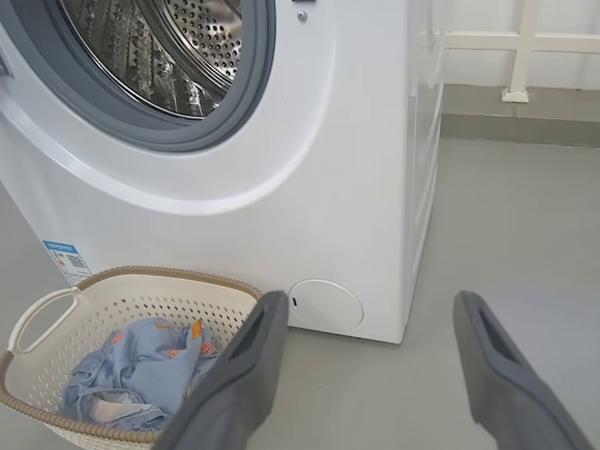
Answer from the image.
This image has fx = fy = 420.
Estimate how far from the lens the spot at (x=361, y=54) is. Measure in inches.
roughly 13.6 in
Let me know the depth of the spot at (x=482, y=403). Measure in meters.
roughly 0.081 m
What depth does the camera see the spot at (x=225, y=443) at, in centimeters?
roughly 6.5 cm
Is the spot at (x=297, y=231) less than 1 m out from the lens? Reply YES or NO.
YES
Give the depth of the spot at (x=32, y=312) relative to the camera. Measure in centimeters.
roughly 52.4 cm
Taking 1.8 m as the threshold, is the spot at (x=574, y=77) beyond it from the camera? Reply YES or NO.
NO
